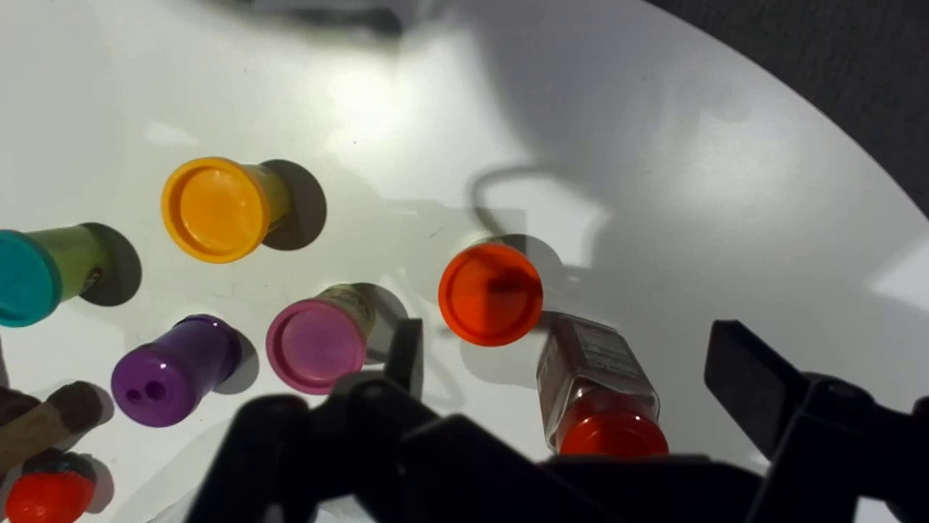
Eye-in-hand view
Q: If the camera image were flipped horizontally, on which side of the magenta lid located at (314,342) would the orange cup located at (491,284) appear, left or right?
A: left
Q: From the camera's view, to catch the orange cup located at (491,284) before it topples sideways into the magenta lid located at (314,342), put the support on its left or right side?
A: left
